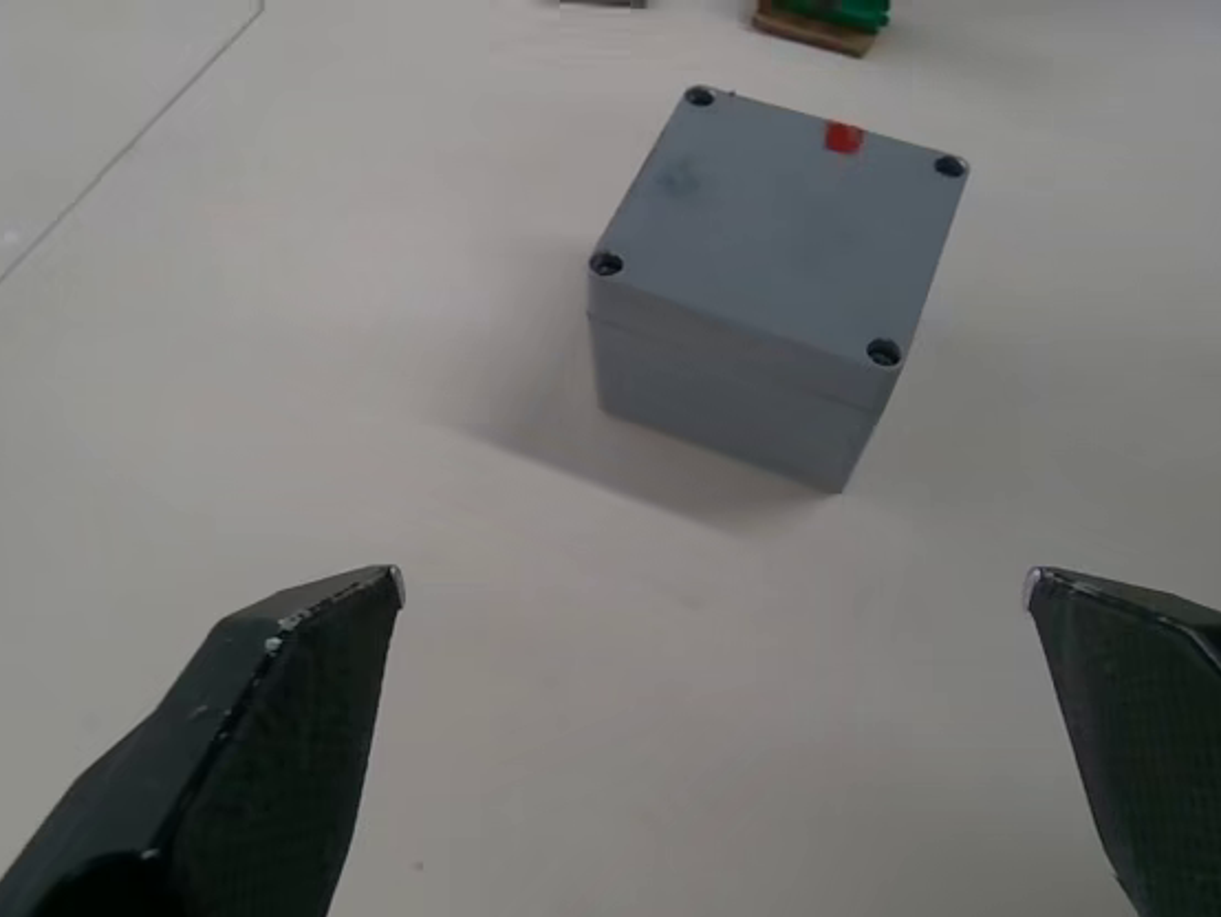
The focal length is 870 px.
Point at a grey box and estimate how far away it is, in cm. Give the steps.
Location: (728, 406)
Edge pixels: (700, 443), (817, 117)
Apparent size = sqrt((817 - 700)^2 + (443 - 117)^2) = 346 px
Actual size ≈ 8.9 cm
Distance from the camera = focal length * actual size / apparent size = 870 * 8.9 / 346 = 22.4 cm
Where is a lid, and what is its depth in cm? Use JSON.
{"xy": [774, 232], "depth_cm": 20.4}
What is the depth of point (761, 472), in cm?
24.1
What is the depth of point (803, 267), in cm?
19.9
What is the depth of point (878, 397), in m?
0.20
